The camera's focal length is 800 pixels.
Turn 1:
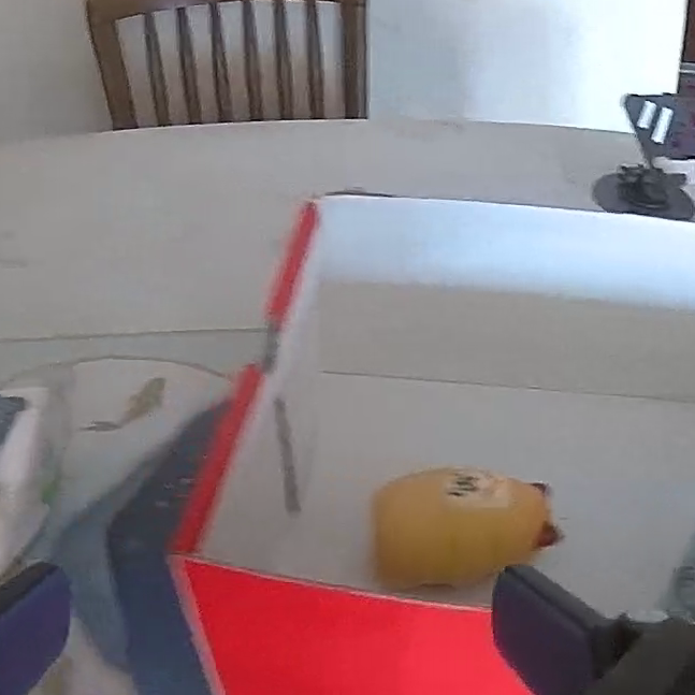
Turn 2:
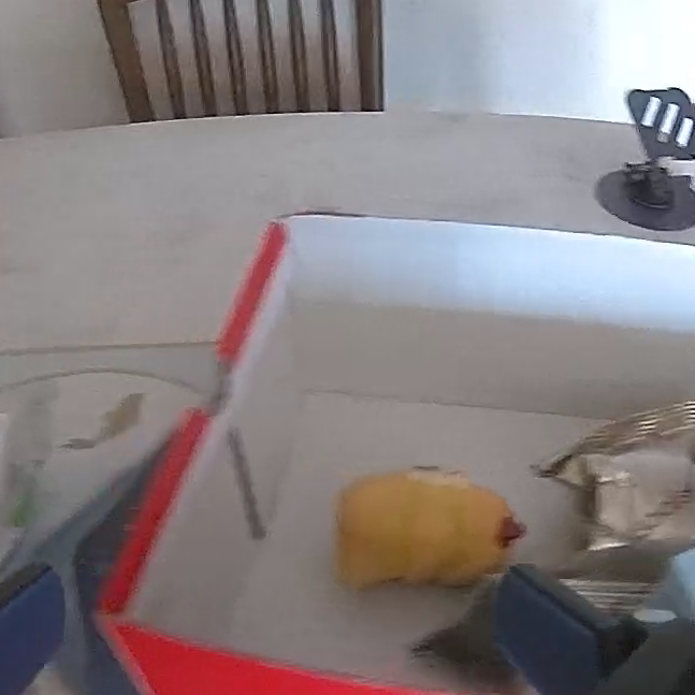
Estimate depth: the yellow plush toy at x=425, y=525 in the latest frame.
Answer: The distance between the lens and the yellow plush toy at x=425, y=525 in the latest frame is 31.2 cm.
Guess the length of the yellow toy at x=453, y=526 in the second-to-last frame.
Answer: At full length, the yellow toy at x=453, y=526 in the second-to-last frame measures close to 7.7 cm.
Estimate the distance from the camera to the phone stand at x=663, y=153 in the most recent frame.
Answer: The phone stand at x=663, y=153 in the most recent frame is at a depth of 47.9 cm.
